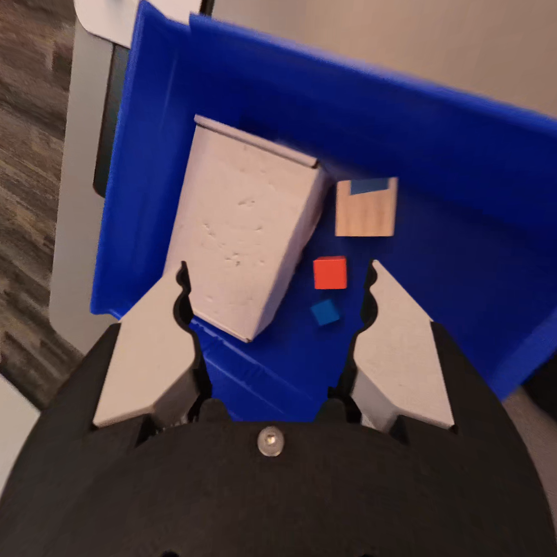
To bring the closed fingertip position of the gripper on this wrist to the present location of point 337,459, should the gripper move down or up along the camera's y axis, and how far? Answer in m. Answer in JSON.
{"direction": "down", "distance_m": 0.051}

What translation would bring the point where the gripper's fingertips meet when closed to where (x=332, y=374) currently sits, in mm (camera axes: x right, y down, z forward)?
(56, 112, 86)

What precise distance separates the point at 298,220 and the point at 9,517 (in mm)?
165

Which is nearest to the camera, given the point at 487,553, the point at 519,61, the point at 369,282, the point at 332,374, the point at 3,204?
the point at 487,553

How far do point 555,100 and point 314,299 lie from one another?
0.697 feet

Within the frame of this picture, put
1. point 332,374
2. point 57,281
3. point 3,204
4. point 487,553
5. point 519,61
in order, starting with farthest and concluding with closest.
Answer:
point 3,204
point 57,281
point 332,374
point 519,61
point 487,553

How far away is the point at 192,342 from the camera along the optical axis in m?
0.078

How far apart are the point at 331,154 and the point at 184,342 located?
19.1cm

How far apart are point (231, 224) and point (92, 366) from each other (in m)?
0.137

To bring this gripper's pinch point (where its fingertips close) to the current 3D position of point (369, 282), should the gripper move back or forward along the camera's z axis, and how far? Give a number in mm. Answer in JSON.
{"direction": "back", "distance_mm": 37}

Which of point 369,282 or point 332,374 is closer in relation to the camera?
point 369,282

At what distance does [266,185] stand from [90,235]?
30.0 cm

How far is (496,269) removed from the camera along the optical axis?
0.580ft

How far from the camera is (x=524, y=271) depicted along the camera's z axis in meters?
0.170

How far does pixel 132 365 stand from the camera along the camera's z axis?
0.071 m

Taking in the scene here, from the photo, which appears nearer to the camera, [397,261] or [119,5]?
[397,261]

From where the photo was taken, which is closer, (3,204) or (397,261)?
(397,261)

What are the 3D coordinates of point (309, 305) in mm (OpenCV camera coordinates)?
(31, 27, 234)

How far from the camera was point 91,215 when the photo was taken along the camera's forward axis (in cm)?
32.1

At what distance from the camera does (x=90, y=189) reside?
0.312 meters

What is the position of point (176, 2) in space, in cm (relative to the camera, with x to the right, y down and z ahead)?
(-9.5, -25.8, 21.8)

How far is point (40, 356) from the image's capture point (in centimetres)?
197.6

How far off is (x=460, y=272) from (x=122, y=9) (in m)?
0.409

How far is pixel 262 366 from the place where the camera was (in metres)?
0.211

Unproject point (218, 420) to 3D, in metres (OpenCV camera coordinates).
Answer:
(-0.015, 0.035, 0.057)

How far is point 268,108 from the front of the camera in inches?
6.88

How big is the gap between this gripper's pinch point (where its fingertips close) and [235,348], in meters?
0.109
